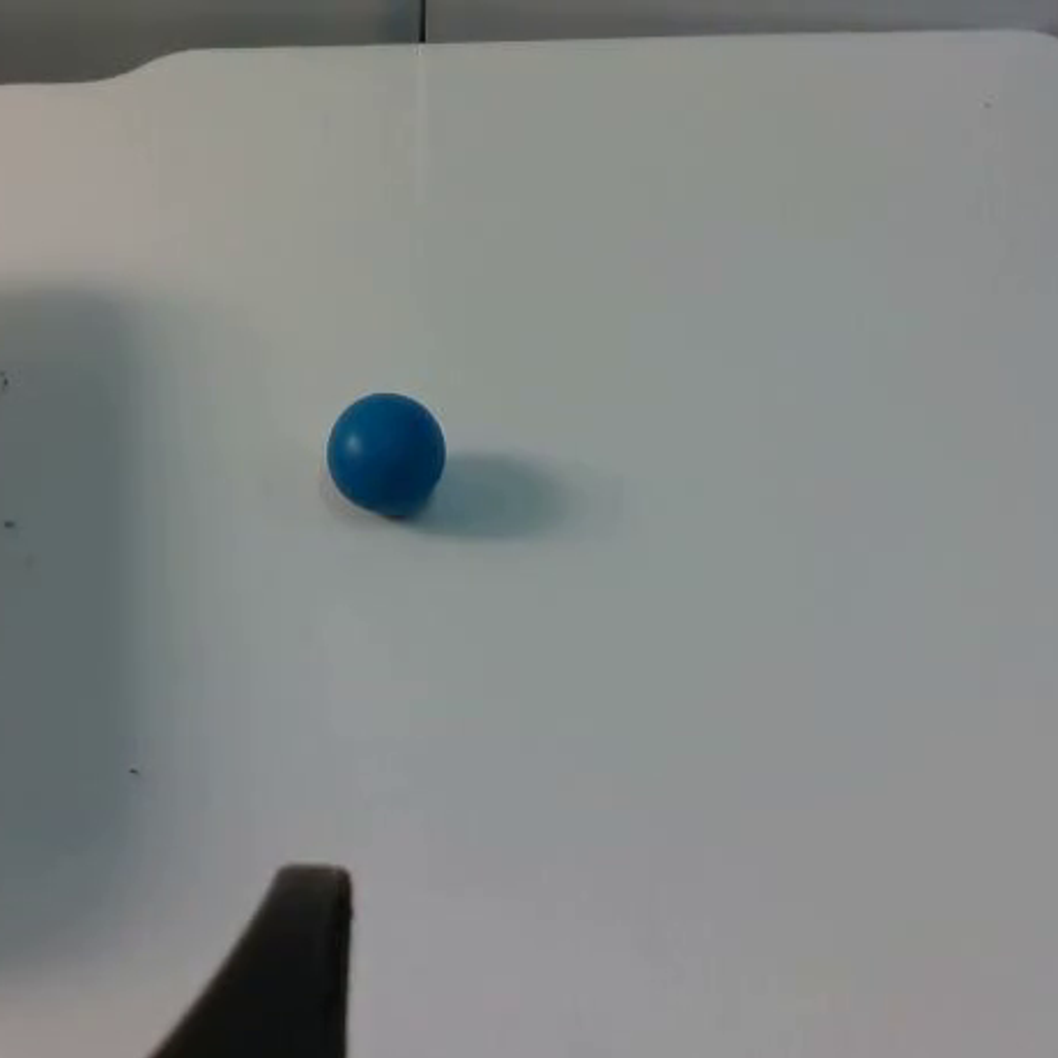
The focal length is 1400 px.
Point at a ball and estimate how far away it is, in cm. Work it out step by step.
Pixel: (382, 449)
Opposite edges: (332, 426), (439, 480)
Size in the image = √((439 − 332)² + (480 − 426)²) = 120 px
Physical size ≈ 4.1 cm
Distance from the camera = focal length × physical size ÷ size in the image = 1400 × 4.1 ÷ 120 = 47.8 cm
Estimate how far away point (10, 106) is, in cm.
64.8
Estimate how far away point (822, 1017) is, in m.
0.381
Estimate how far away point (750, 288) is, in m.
0.577
